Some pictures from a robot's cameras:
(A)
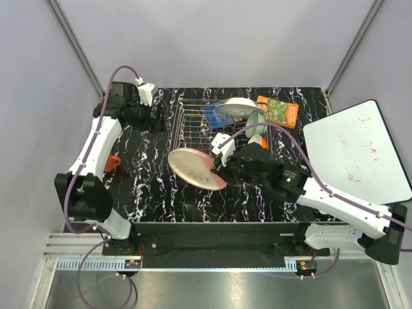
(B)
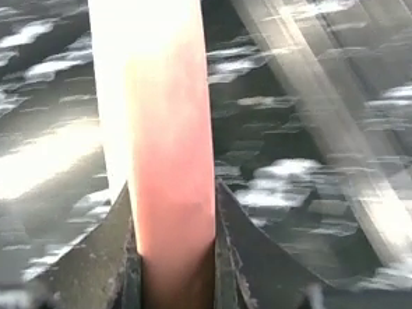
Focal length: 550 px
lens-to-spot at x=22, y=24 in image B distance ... 16.2 inches.
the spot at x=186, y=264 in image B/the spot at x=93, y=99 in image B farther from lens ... The spot at x=93, y=99 in image B.
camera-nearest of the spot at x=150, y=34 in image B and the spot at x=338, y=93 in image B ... The spot at x=150, y=34 in image B.
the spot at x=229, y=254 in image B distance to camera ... 3.6 inches.
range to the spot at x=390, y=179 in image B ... 16.3 inches.
